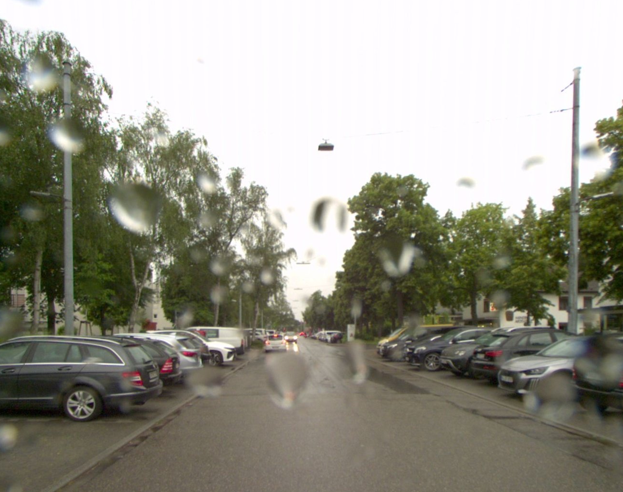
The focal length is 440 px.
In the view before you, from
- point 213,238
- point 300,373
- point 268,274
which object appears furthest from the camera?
point 268,274

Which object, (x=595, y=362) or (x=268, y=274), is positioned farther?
(x=268, y=274)

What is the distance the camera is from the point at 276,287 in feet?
127

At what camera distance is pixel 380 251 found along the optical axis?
105 feet

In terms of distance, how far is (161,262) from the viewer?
3224cm

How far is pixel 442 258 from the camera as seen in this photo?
3193 cm

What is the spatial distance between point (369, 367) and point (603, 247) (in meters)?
10.3

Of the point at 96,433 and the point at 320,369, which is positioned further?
the point at 320,369

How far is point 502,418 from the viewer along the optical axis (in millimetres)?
8344

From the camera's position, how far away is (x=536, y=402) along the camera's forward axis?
32.9 ft

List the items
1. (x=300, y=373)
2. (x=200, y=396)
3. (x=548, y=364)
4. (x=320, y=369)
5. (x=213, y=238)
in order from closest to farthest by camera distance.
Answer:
(x=548, y=364) → (x=200, y=396) → (x=300, y=373) → (x=320, y=369) → (x=213, y=238)

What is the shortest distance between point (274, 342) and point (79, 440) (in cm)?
2762

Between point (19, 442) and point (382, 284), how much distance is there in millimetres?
30691

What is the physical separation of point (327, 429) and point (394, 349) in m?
16.3

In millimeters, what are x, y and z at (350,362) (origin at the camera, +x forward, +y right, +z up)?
(23395, 2134, -6382)

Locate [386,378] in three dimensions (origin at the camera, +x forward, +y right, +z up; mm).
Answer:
(15525, 2734, -4842)

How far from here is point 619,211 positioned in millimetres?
17179

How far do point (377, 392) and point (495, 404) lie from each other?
3022mm

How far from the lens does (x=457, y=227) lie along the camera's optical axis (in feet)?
103

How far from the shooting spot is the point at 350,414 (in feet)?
27.5

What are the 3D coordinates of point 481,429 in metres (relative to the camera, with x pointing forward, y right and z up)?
(7.34, 3.01, -3.24)

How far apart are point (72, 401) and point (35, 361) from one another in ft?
3.25

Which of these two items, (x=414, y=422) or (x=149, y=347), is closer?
(x=414, y=422)
